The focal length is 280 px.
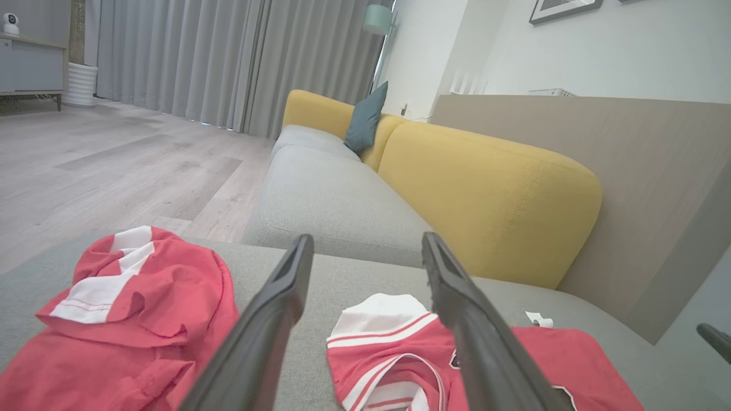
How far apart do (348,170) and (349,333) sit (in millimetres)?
1039

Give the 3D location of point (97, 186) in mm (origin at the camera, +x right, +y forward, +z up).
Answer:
(-1195, 1199, 140)

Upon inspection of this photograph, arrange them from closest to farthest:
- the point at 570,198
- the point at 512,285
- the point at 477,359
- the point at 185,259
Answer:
the point at 477,359 → the point at 185,259 → the point at 512,285 → the point at 570,198

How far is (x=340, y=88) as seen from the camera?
3.494 meters

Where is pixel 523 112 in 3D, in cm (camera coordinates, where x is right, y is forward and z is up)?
(64.3, 112.3, 43.0)

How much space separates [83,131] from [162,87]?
1.550 meters

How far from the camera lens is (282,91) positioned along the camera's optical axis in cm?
335.2

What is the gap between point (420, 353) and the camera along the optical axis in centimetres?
29.5

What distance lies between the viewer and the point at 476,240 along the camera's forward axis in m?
0.780

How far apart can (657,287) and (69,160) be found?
2375 mm

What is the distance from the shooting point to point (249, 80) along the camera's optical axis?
3.216 metres

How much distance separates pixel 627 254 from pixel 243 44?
373.8 centimetres

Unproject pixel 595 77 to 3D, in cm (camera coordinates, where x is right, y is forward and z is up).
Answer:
(95.2, 111.6, 58.5)

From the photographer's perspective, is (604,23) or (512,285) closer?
(512,285)

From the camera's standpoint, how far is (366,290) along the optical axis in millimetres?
415

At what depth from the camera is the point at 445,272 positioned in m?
0.082

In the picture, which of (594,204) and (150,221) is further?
(150,221)

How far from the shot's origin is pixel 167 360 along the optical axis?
199mm

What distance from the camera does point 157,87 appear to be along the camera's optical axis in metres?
3.035

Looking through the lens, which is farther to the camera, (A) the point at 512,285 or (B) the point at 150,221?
(B) the point at 150,221

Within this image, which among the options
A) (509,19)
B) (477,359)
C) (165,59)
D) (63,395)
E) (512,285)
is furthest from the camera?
(165,59)

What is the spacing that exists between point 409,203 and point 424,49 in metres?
1.632

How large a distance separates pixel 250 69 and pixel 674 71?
11.531 feet
